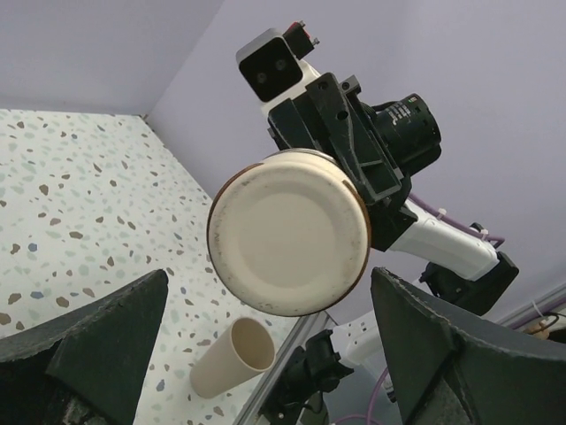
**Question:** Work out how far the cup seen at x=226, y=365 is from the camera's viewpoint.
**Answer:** 48.8 centimetres.

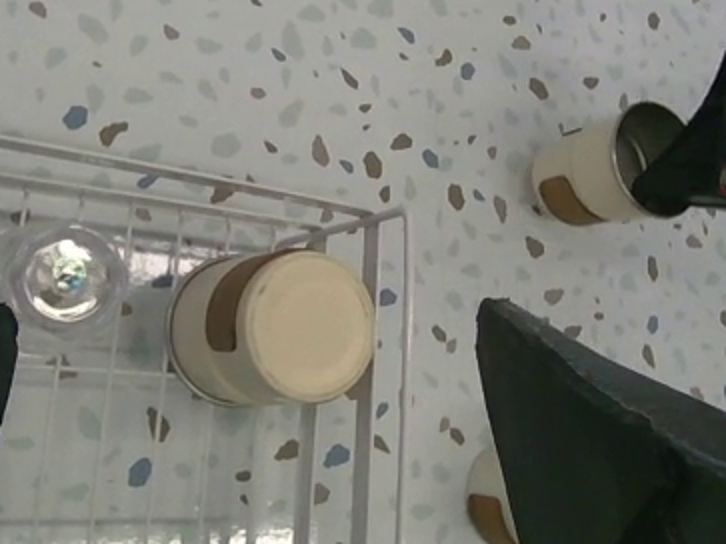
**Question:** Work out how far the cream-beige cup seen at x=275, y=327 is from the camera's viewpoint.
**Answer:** 32.2 centimetres.

